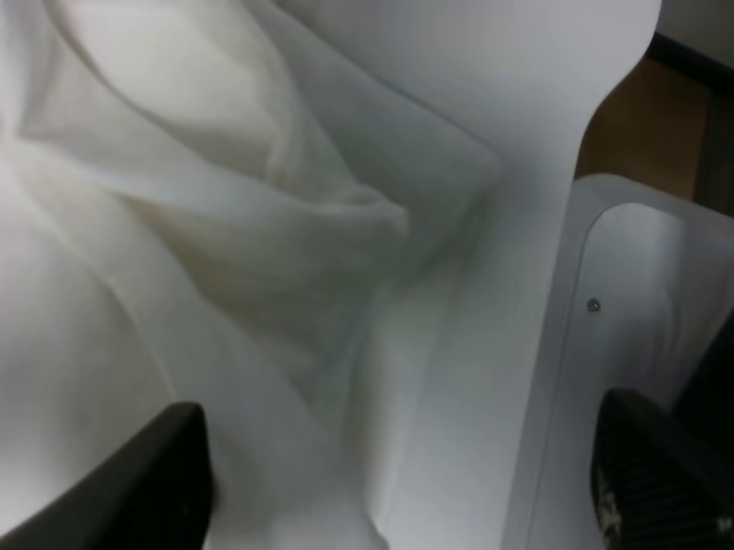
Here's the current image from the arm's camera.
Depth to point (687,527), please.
In this image, the depth of point (687,527) is roughly 8.9cm.
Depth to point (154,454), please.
In this image, the depth of point (154,454) is roughly 10.1cm.
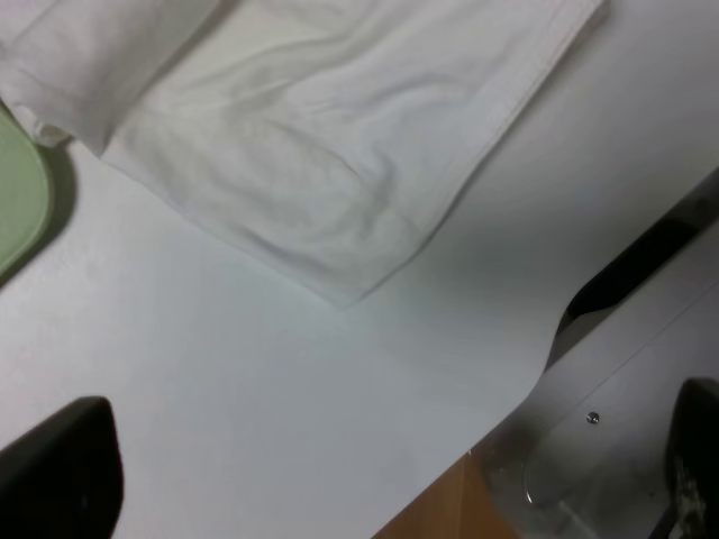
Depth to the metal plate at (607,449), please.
In this image, the depth of the metal plate at (607,449) is roughly 53.6cm.
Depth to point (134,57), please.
In this image, the depth of point (134,57) is roughly 27.8cm.
